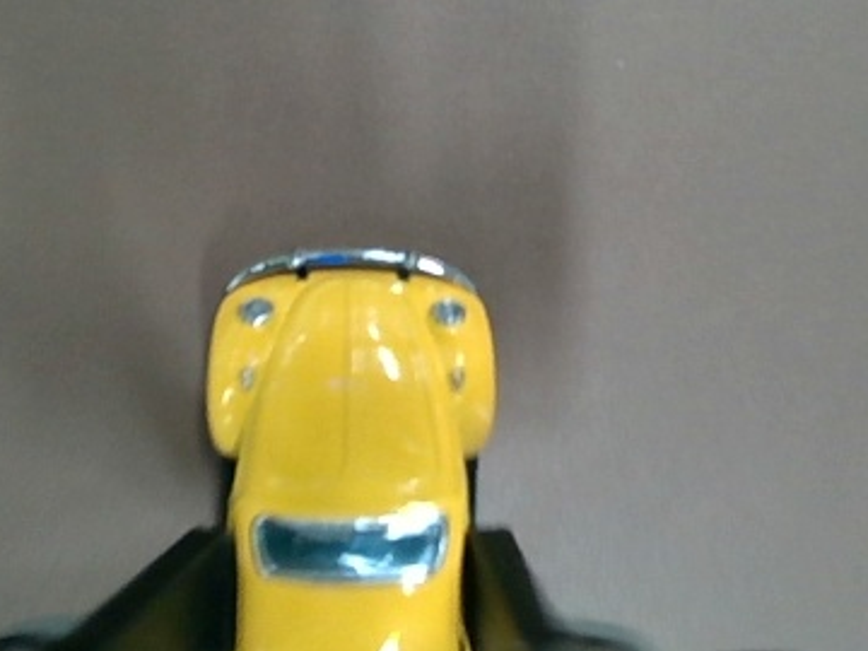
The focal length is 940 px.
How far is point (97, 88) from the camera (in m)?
0.153
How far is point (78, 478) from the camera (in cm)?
16.3
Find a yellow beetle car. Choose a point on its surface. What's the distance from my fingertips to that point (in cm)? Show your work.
Where the fingertips would meet: at (352, 570), depth ≈ 16.4 cm
Yellow beetle car: at (350, 358), depth ≈ 14.4 cm
Ahead = object depth - fingertip depth = 14.4 - 16.4 = -2.0 cm
Right of the fingertips ≈ 0.1 cm
Down from the fingertips ≈ -4.0 cm
Total distance = √(ahead² + right² + down²) = √((-2.0)² + 0.1² + (-4.0)²) = 4.5 cm
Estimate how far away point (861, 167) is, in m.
0.166
